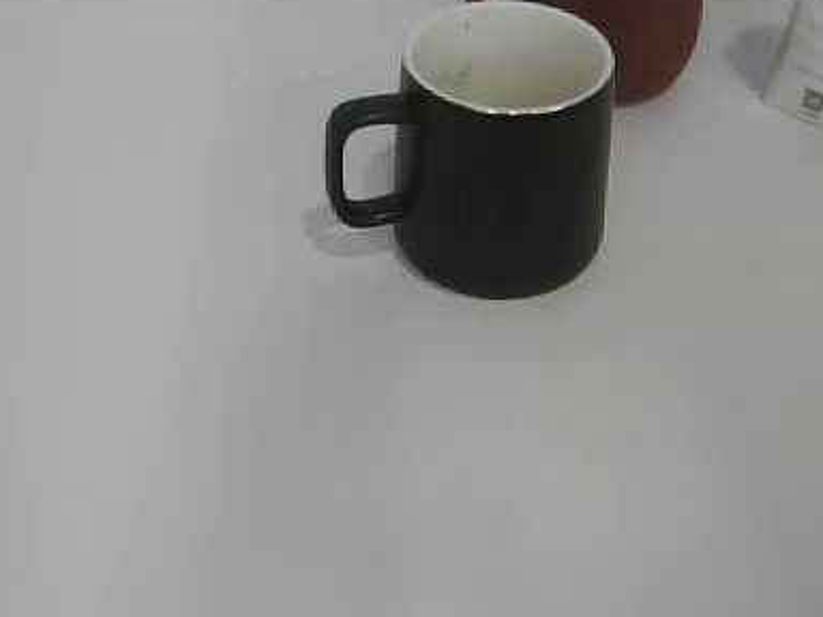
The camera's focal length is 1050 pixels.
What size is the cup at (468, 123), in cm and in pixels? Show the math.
True size ≈ 11.4 cm
Edges: (461, 290), (474, 6)
Apparent size = √((474 − 461)² + (290 − 6)²) = 284 px
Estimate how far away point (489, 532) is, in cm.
35.2
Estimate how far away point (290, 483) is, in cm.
36.4
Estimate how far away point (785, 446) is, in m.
0.38
